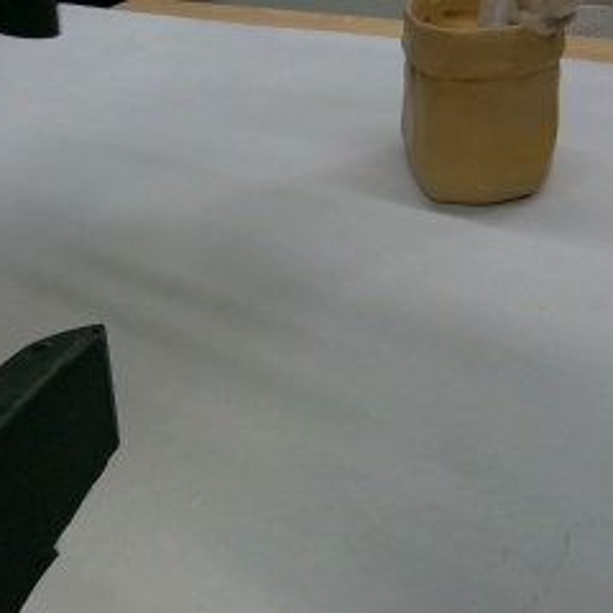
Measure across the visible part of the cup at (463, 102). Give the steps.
Actual span ≈ 6.4 cm
Endpoints: (404, 102), (558, 102)
Span in pixels = 558 - 404 = 154 px
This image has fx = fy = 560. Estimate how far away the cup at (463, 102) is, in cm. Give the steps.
Depth = focal length × actual span / span in pixels = 560 × 6.4 / 154 = 23.3 cm
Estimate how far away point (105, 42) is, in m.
0.488
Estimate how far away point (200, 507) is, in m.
0.167
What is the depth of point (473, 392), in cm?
18.5
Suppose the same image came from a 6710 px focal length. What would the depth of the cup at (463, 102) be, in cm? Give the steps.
Depth = focal length × actual span / span in pixels = 6710 × 6.4 / 154 = 278.9 cm
